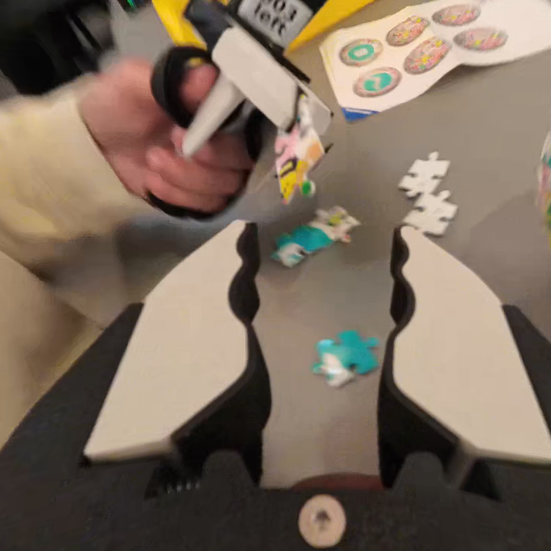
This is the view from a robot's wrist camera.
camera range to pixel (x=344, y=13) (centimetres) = 41.5
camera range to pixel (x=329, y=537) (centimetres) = 5.2
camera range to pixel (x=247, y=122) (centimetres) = 22.1
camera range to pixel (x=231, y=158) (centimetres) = 22.8
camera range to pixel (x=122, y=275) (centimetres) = 33.7
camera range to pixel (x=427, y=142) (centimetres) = 27.4
